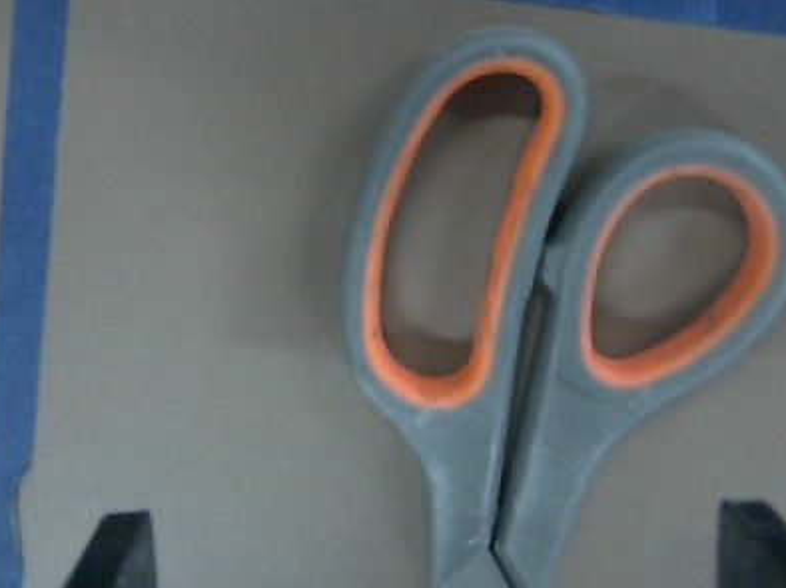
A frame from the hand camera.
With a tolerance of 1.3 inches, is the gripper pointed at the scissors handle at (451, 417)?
Yep

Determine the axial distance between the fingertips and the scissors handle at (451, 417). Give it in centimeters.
1.0 centimeters

